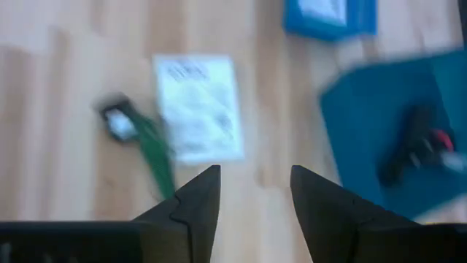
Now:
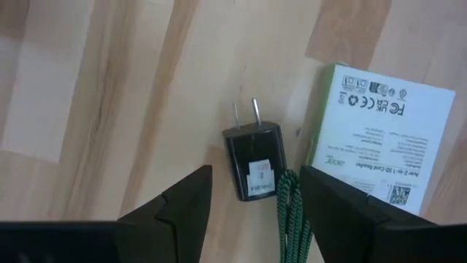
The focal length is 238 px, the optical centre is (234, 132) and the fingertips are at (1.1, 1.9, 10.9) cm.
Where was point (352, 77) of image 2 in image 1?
[172, 68]
